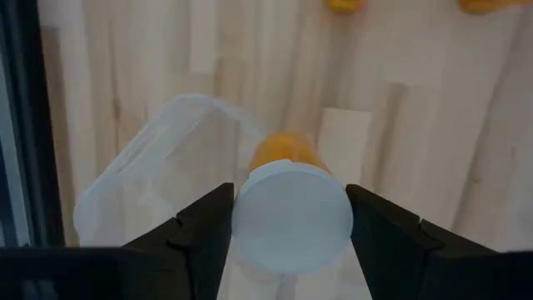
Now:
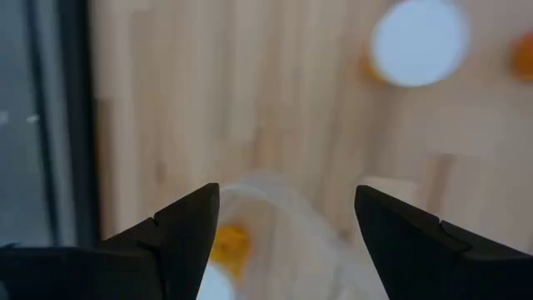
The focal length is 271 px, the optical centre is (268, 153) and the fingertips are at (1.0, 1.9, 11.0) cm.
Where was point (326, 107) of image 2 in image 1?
[288, 36]
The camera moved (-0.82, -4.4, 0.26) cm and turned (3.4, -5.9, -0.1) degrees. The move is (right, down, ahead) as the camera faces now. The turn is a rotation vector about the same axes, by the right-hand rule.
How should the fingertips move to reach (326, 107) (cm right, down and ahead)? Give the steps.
Same point in image 1: (288, 36)
Lens distortion: small
Corrected for the turn = (288, 36) rotated by (-3.4, 5.9, 0.1) degrees = (316, 53)
Disparity in y = 53 - 107 = -54 px
Pixels from centre = 53 - 153 = -100 px
Depth = (focal length * move down - pixels from centre * move ahead) / disparity = (271 * (-4.4) - (-100) * 0.26) / (-54) = (-1192.4 - (-26)) / (-54) = -1166.4 / (-54) = 21.6 cm
Right of the camera = (x - centre x) * depth / focal length = (326 - 268) * 21.6 / 271 = 4.6 cm
Down from the camera = (y - centre y) * depth / focal length = (107 - 153) * 21.6 / 271 = -3.7 cm
From the fingertips = (right, down, depth) - fingertips = (4.6, -3.7, 21.6) - (1.0, 1.9, 11.0) = (3.6, -5.6, 10.6) cm
If I closed now, would that point be between the fingertips? no
